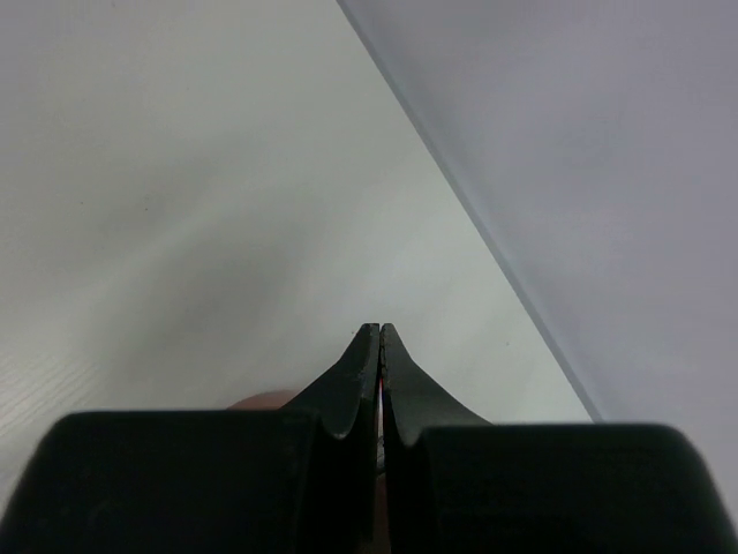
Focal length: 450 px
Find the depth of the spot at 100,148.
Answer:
About 279 millimeters.
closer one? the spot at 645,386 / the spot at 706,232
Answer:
The spot at 706,232.
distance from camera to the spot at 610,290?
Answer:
About 404 millimeters.
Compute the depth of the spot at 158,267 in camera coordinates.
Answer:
About 289 millimeters.
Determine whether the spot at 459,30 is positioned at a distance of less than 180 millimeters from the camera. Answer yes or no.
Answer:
No.
